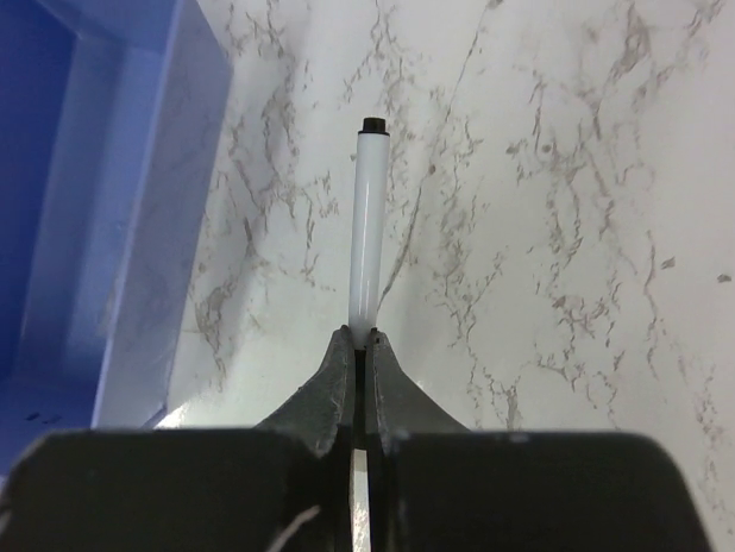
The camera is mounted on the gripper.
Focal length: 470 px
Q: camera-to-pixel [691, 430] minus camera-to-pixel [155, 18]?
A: 5.1 cm
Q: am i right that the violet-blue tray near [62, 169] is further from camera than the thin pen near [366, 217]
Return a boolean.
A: True
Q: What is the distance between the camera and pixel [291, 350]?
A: 21.8 cm
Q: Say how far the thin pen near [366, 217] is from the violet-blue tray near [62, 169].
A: 16.3 cm
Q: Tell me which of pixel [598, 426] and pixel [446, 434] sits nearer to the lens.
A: Pixel [446, 434]
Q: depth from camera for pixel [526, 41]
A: 21.5 cm
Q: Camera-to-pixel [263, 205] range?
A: 21.5 cm
